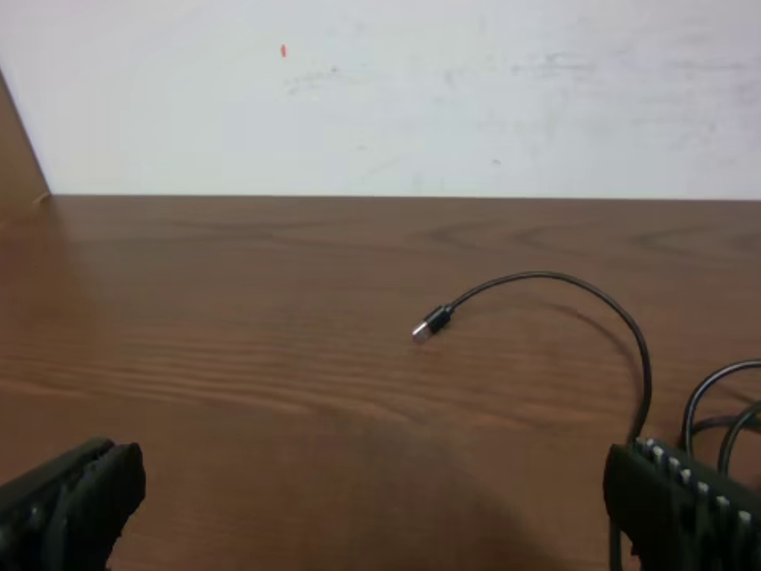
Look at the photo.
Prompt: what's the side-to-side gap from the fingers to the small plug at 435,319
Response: Best guess: 4.3 cm to the right.

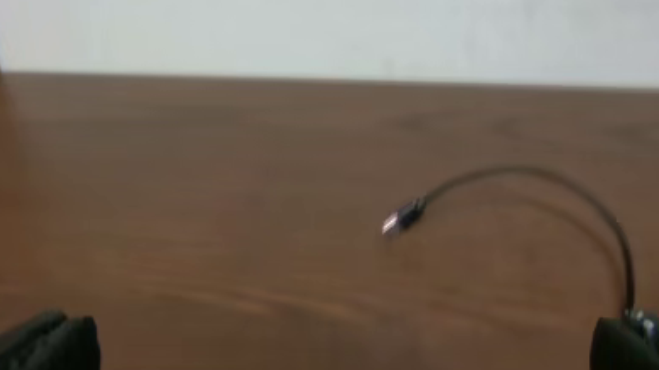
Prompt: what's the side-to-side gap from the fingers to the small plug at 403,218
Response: Best guess: 3.9 cm to the right.

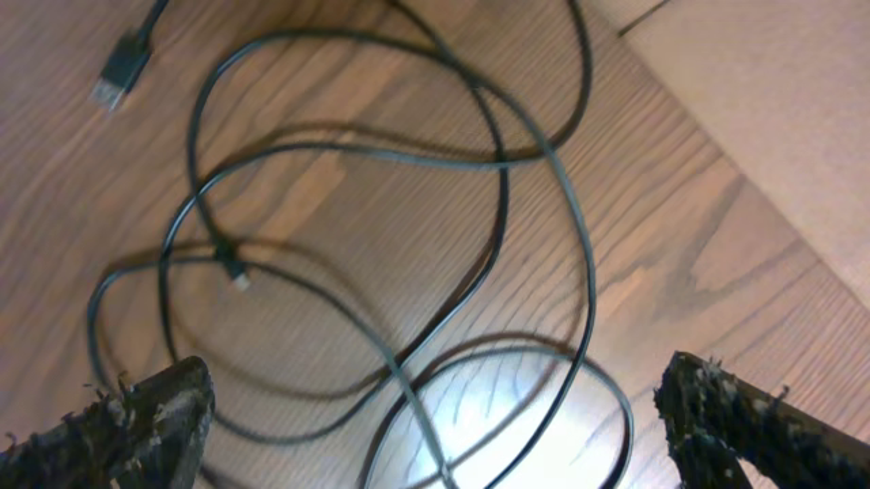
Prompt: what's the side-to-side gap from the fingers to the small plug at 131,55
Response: Best guess: 16.8 cm to the left.

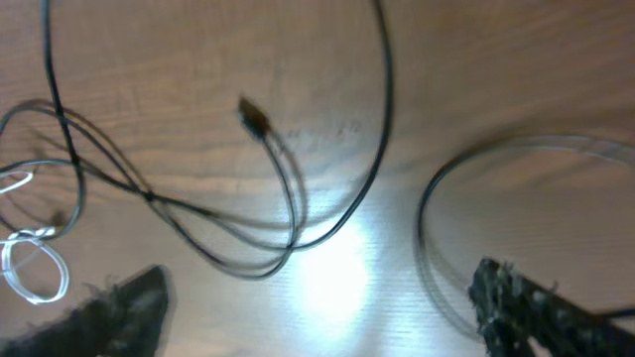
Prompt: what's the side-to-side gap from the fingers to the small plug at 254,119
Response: Best guess: 5.1 cm to the left.

